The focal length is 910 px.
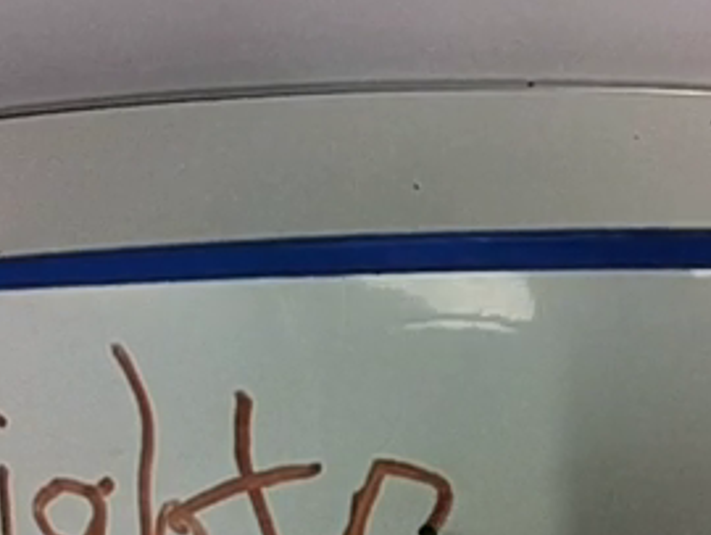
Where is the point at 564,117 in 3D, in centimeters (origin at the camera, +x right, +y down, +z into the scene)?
(11.9, -8.8, 51.2)

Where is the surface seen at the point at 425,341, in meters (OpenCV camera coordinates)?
(0.011, 0.011, 0.139)

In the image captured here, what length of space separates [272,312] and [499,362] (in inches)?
1.47

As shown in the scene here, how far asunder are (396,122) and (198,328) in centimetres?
40.7

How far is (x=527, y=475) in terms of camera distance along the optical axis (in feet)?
0.45

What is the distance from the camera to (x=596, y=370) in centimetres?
13.2

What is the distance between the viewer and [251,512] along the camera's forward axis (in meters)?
0.15

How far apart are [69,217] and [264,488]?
0.43 meters

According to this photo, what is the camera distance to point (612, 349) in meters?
0.13

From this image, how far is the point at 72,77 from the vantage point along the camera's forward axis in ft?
2.35

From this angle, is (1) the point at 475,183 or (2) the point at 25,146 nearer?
(1) the point at 475,183

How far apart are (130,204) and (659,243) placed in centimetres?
45.1

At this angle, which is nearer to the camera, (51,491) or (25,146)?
(51,491)

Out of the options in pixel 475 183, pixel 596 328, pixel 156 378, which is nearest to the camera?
pixel 596 328

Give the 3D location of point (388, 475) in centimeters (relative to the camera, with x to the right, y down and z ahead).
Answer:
(0.5, 3.4, 14.5)

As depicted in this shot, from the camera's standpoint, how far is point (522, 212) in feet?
1.48

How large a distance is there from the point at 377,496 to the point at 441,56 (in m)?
0.49

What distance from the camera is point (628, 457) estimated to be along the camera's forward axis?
5.22 inches

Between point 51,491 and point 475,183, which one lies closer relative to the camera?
point 51,491

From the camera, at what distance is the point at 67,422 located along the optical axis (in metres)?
0.16

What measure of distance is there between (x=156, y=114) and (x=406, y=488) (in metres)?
0.52

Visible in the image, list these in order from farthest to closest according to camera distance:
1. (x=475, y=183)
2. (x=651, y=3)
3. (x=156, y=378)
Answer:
(x=651, y=3), (x=475, y=183), (x=156, y=378)

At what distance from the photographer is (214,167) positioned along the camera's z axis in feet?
1.80
